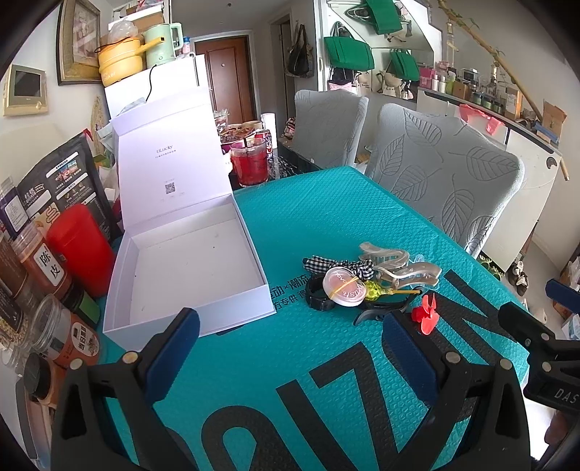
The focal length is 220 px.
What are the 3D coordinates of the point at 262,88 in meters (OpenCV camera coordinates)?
(-0.415, -2.519, 2.912)

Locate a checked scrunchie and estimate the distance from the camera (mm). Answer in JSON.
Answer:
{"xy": [326, 262], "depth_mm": 294}

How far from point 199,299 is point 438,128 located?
67.2 cm

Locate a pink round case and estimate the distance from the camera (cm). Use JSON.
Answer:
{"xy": [344, 288], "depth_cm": 24.7}

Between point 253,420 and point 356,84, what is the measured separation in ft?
7.492

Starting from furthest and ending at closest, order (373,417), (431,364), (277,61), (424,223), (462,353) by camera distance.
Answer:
(277,61) → (424,223) → (462,353) → (373,417) → (431,364)

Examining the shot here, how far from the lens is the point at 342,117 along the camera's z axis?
74.4 cm

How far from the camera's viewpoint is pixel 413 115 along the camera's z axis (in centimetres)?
47.7

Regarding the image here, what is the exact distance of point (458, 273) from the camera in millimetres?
279

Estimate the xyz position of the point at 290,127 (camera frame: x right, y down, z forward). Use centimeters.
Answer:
(2.4, -137.2, 234.7)

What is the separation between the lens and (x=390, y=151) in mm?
541

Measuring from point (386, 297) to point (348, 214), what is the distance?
0.189m

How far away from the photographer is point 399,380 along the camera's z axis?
18.8 cm

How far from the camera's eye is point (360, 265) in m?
0.276

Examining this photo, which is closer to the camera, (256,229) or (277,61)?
(256,229)

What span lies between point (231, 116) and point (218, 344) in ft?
13.379

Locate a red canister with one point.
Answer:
(81, 246)

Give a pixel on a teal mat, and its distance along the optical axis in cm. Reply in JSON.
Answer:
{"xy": [326, 217], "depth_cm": 40.5}

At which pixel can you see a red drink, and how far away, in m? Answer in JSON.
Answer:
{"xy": [249, 162], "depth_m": 0.479}

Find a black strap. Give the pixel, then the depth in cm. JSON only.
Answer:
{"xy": [317, 297], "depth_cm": 25.6}

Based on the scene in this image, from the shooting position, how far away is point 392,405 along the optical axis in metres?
0.169

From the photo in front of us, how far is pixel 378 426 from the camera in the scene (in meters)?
0.155

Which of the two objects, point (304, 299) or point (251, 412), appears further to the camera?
point (304, 299)
